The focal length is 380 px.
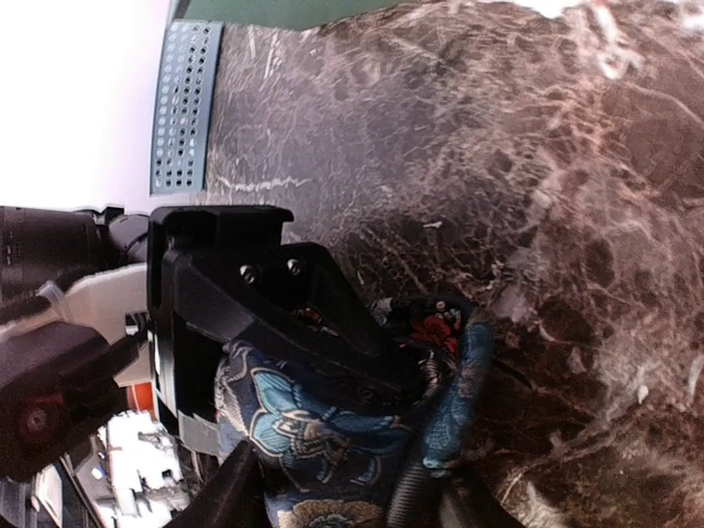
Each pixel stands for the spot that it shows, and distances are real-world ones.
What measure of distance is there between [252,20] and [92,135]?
0.606 m

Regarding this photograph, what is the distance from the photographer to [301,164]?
0.213 metres

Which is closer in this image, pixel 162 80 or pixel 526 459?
pixel 526 459

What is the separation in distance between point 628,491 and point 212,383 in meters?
0.139

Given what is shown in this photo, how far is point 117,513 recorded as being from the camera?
251.8 centimetres

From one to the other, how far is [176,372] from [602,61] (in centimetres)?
15.8

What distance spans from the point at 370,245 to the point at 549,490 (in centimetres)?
11.3

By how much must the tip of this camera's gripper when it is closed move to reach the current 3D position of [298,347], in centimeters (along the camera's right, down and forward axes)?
(-1.1, -3.1, 0.1)

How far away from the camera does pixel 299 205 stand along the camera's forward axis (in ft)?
0.714

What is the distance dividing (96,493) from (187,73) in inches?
155.63

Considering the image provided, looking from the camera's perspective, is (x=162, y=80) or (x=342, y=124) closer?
(x=342, y=124)

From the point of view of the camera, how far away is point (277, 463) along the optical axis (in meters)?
0.075

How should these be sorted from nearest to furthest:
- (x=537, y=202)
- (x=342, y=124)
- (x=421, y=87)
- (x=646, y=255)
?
(x=646, y=255)
(x=537, y=202)
(x=421, y=87)
(x=342, y=124)

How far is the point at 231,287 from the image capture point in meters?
0.107

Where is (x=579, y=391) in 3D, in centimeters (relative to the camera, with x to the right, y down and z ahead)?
(5.9, 3.1, 7.7)

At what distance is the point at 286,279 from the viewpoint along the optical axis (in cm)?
13.2

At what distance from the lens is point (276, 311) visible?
0.346 feet

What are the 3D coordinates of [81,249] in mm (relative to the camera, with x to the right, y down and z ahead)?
(-126, -8, 153)

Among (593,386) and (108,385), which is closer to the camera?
(593,386)

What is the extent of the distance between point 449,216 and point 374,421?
0.068m

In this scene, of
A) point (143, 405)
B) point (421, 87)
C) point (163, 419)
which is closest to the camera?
point (421, 87)

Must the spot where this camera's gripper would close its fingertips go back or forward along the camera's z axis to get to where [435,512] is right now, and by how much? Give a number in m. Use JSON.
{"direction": "back", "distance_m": 0.030}

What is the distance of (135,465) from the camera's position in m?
2.756

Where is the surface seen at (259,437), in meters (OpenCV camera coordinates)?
(-0.019, 0.039, 0.079)

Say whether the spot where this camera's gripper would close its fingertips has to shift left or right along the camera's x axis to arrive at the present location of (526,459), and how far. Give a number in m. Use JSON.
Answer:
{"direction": "right", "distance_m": 0.052}

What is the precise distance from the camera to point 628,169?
6.5 cm

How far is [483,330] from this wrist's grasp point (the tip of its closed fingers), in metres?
0.051
